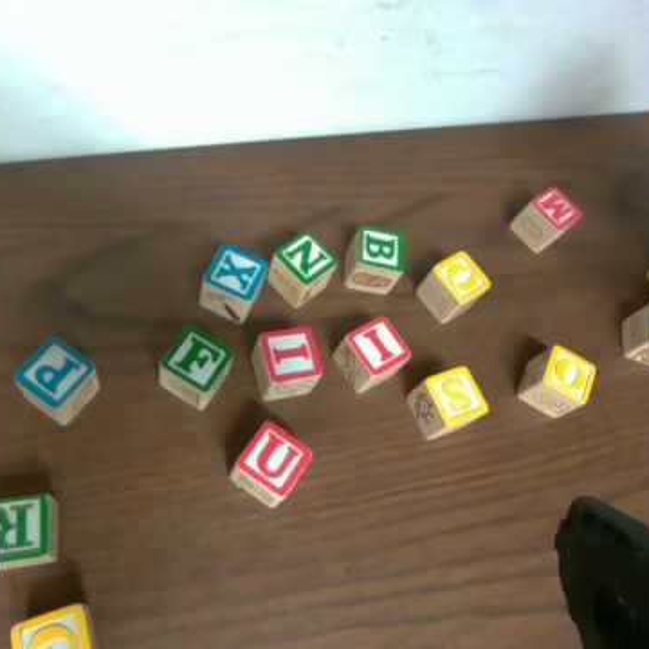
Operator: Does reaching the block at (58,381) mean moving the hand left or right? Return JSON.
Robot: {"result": "left"}
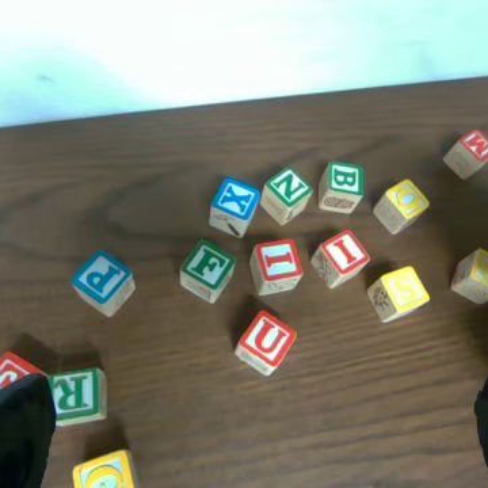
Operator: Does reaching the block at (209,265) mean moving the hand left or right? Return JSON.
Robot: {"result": "left"}
